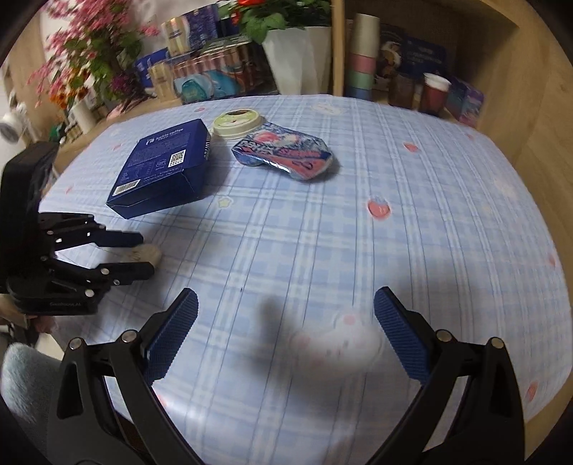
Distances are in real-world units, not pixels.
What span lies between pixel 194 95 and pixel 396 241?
589 mm

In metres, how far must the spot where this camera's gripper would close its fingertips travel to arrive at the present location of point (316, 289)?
0.045

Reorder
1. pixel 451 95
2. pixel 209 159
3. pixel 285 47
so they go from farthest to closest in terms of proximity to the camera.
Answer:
pixel 451 95 > pixel 285 47 > pixel 209 159

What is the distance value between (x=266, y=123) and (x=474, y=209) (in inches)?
11.87

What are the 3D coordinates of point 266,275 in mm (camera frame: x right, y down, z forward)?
(-16, 38, 178)

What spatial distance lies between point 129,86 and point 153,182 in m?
0.986

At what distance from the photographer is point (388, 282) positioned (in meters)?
0.164

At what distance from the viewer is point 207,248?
197mm

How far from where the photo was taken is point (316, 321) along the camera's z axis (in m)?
0.152

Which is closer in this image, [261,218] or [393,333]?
[393,333]

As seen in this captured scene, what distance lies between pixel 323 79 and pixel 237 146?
0.354 meters

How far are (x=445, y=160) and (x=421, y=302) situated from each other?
9.64 inches

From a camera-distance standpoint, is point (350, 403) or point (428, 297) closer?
point (350, 403)

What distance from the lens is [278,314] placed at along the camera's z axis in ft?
0.515

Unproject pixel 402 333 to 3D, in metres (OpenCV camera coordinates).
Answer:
(0.048, 0.044, 0.076)

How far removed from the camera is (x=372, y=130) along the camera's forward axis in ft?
1.039

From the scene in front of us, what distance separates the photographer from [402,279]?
0.541 ft

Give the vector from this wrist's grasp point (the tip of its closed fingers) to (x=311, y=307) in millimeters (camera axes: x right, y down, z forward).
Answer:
(18, 22, 30)

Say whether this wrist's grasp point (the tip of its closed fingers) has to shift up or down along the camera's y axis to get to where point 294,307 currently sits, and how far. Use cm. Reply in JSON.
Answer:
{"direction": "down", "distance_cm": 2.3}

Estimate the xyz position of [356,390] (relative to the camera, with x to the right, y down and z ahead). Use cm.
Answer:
(4.8, 11.2, 11.6)

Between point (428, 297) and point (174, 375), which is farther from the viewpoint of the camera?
point (428, 297)

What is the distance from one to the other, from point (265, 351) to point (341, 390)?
0.203 ft

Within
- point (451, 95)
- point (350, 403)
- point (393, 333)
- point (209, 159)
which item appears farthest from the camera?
point (451, 95)

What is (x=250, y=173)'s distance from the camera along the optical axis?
0.852 feet

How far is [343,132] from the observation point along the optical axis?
311mm

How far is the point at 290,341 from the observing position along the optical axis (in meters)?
0.144

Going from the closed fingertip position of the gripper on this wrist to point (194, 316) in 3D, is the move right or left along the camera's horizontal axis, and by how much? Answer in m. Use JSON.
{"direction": "left", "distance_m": 0.050}
